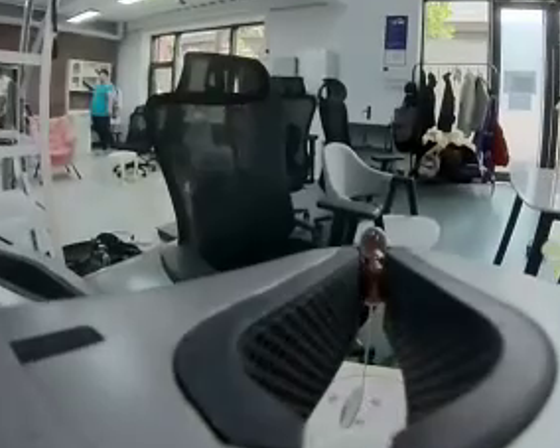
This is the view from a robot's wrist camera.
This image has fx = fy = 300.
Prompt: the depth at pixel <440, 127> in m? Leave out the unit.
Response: 3.01

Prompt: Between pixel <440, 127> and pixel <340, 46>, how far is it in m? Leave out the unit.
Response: 1.74

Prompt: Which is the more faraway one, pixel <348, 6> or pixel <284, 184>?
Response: pixel <348, 6>

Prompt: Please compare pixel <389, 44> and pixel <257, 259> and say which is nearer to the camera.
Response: pixel <257, 259>

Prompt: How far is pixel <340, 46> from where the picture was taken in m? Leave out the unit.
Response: 3.39

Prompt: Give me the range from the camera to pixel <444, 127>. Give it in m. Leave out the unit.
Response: 2.99

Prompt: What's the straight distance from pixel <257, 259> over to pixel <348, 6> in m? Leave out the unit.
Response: 3.63

